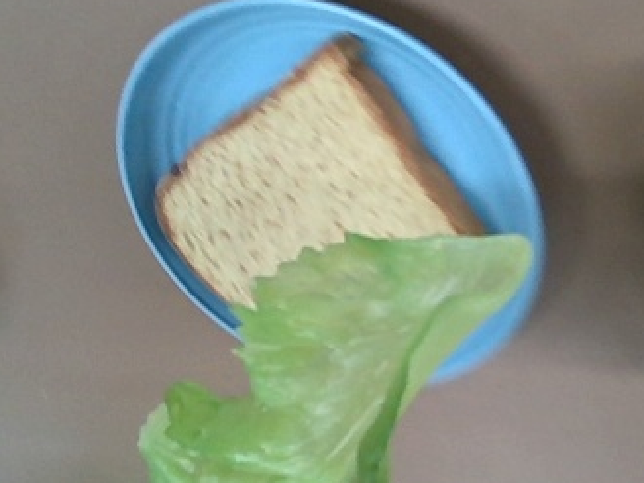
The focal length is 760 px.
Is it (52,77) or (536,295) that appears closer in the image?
(536,295)

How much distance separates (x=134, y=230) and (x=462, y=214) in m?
0.21

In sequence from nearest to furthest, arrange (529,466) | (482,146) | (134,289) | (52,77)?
(482,146)
(52,77)
(529,466)
(134,289)

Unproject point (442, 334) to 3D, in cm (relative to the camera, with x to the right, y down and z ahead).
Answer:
(2.7, 2.1, 17.0)

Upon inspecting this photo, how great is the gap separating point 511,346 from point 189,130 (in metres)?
0.20

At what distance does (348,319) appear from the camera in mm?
183

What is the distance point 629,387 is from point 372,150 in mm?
185

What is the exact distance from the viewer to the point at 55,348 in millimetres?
556

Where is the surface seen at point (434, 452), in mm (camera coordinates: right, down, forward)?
(71, 132, 465)

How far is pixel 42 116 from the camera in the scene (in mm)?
425

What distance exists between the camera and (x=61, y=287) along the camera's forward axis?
1.678ft

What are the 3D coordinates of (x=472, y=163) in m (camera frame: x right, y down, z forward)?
(0.065, -0.033, 0.323)

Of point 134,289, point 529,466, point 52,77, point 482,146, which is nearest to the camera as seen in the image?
point 482,146

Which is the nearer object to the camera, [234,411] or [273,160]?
[234,411]

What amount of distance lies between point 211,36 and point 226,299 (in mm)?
134

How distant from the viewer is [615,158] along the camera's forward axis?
30.7cm

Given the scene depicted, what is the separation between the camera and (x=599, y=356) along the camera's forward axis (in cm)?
37.1

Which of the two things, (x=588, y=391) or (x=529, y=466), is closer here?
(x=588, y=391)

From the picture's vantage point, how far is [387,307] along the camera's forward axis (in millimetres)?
181

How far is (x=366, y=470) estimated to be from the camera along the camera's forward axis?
0.499ft

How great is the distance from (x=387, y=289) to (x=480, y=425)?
282mm

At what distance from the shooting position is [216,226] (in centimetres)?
37.1
